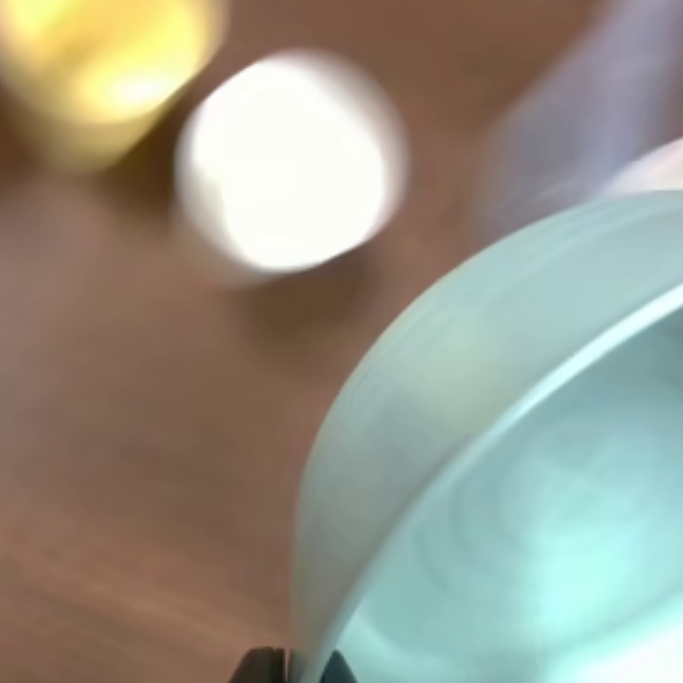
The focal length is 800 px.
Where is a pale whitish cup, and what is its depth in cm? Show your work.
Position in the image: (291, 157)
Edges: (237, 73), (328, 256)
Size in pixels = √((328 - 237)² + (256 - 73)²) = 204 px
Real size ≈ 7.7 cm
Depth = focal length × real size / size in pixels = 800 × 7.7 / 204 = 30.2 cm
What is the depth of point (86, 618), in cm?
34.6
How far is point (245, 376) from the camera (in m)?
0.372
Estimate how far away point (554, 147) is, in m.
0.428
